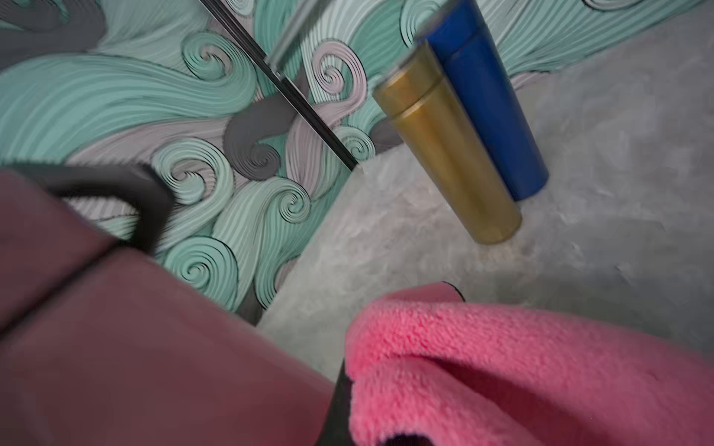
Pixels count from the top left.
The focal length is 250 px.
### With the camera at the origin and axes x right, y down, z forward, what are the coordinates of the gold flask in meters?
[0.046, -0.104, 0.222]

